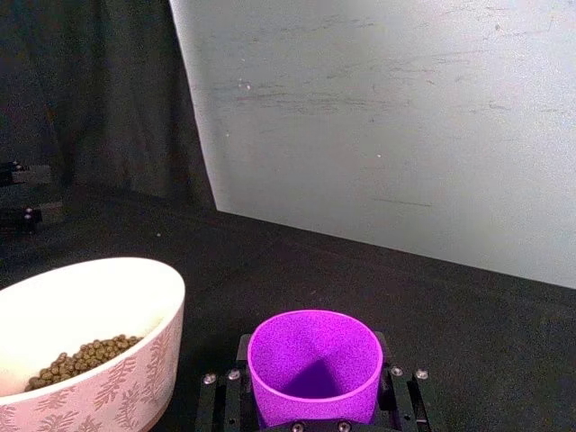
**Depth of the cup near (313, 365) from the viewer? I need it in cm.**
approximately 16.4 centimetres

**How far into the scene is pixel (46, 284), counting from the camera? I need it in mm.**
approximately 246 millimetres

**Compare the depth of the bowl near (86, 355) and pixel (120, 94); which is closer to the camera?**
the bowl near (86, 355)

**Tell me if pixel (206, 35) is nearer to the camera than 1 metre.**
yep

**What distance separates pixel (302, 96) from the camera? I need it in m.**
approximately 0.750 metres

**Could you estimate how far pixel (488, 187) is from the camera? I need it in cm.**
approximately 60.9 centimetres

